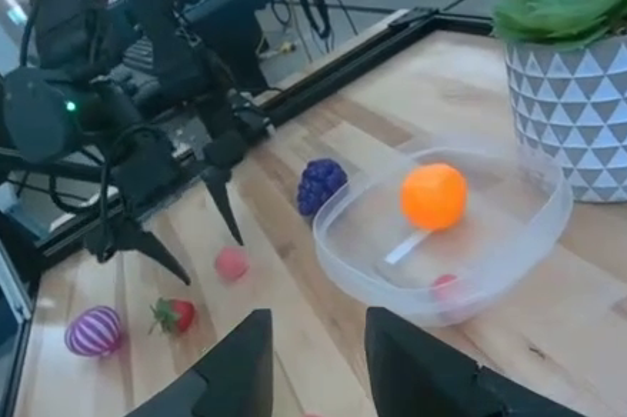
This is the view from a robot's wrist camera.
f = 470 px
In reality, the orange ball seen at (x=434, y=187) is 5 cm wide.
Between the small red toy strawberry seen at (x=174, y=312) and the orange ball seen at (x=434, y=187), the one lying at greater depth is the small red toy strawberry.
